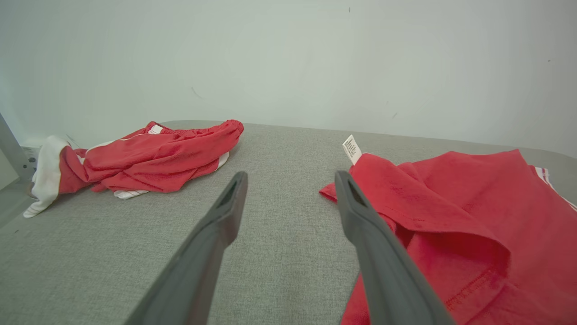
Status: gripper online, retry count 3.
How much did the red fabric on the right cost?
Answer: I can't tell its price from the photo.
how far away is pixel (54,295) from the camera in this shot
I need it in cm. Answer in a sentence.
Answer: Relative to the camera, pixel (54,295) sits at a depth of 16.4 centimeters.
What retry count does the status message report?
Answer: The status message reports a retry count of 3.
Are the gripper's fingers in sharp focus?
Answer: No, they look blurry.
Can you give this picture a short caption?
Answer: Gripper above crumpled red fabric
